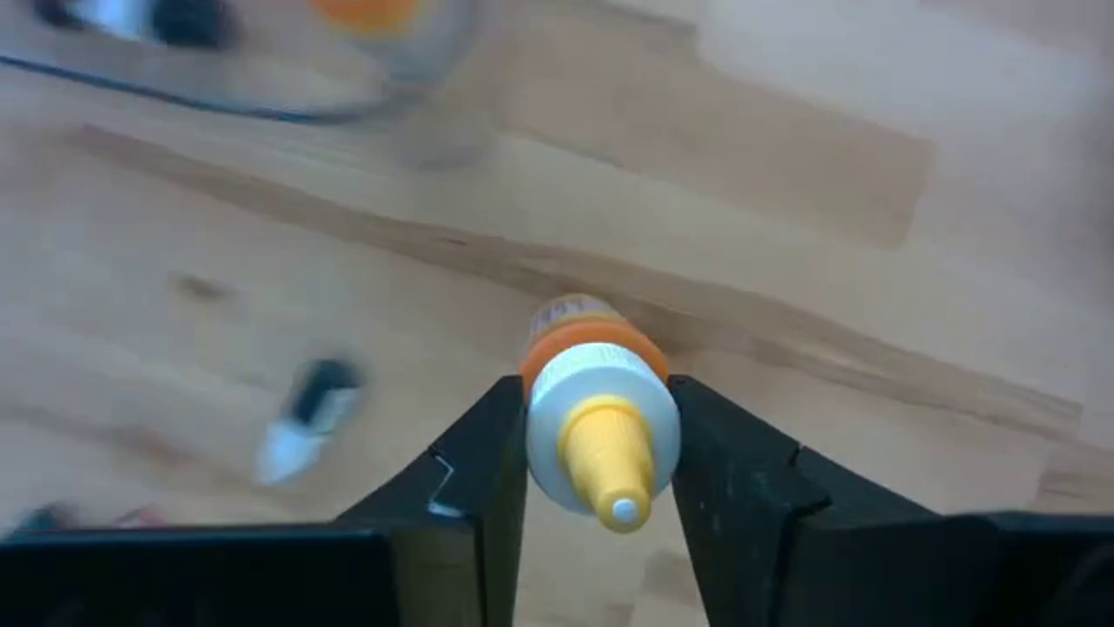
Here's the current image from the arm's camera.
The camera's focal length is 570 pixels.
The span of the yellow cap at pixel (604, 451) from edge to edge is 1.3 centimetres.
Relative to the camera, the yellow cap at pixel (604, 451) sits at a depth of 8.3 centimetres.
